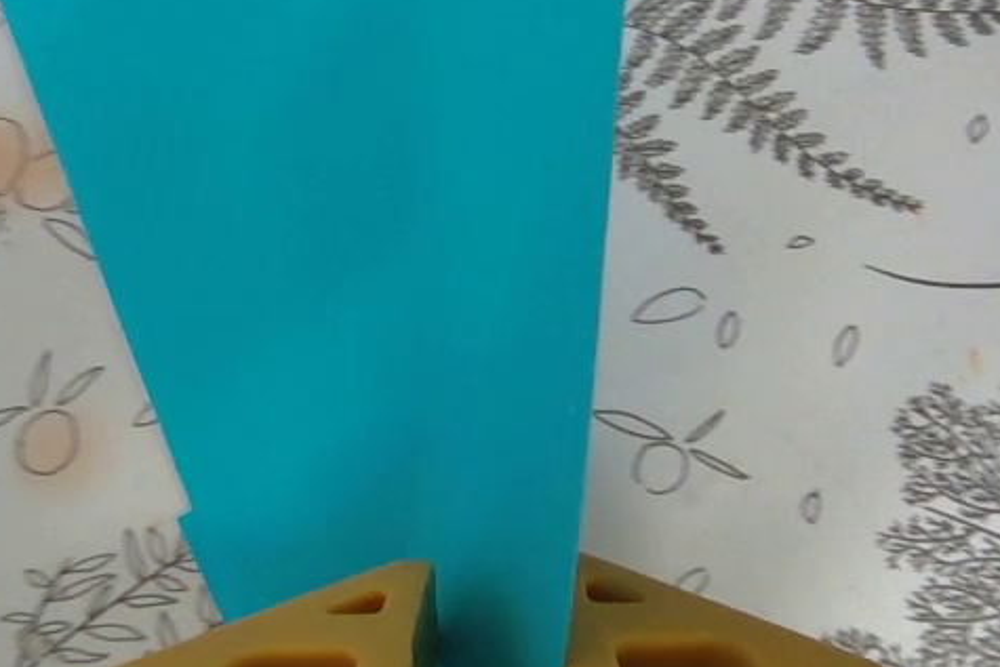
### Advance the TCP 2cm along its approach direction: would it remain short of the blue paper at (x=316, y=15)? Format: JSON
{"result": true}

### Please check if the fingers are aligned to the blue paper within 4.6cm. Format: JSON
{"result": false}

